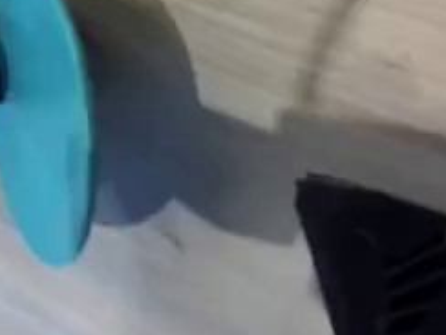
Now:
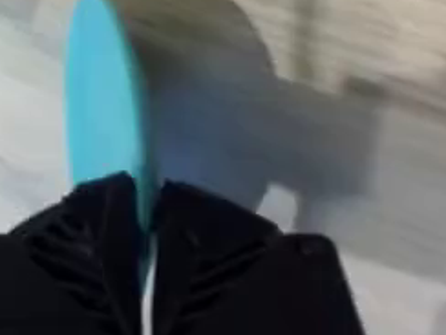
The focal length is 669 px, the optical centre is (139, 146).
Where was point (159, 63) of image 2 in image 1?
[121, 69]
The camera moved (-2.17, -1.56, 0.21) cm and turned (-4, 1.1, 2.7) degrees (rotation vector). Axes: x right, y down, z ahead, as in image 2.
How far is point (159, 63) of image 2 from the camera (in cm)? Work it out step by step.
Same point in image 1: (121, 69)
Lens distortion: small
Without the rotation = (121, 69) rotated by (4, -1.1, -2.7) degrees = (103, 22)
Parallax in x = 103 - 159 = -56 px
Pixels from centre = 103 - 139 = -36 px
Depth = (focal length * move right - pixels from centre * move ahead) / parallax = (669 * (-2.17) - (-36) * 0.21) / (-56) = (-1451.73 - (-7.56)) / (-56) = -1444.17 / (-56) = 25.8 cm
